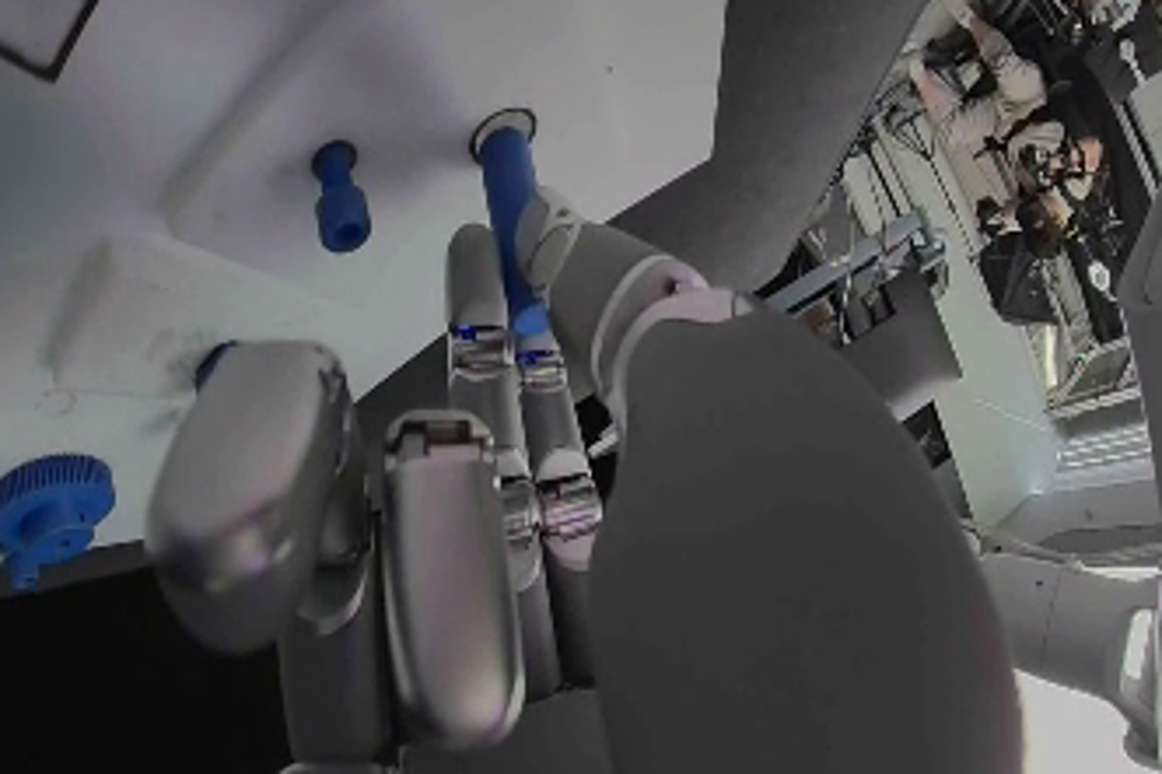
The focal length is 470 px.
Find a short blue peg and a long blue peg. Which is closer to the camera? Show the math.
Short blue peg: at (337, 190), depth: about 9.6 cm
Long blue peg: at (509, 197), depth: about 12.6 cm
Comparison: 9.6 < 12.6
Closer: short blue peg
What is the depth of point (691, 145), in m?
0.215
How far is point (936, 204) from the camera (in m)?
2.590
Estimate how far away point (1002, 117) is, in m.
2.002
